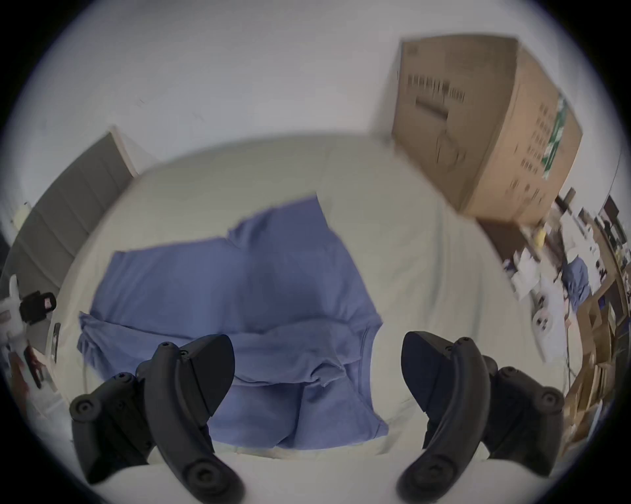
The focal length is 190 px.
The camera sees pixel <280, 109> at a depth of 662 mm.
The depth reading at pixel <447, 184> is 430 mm.
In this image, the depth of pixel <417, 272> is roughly 295 mm.
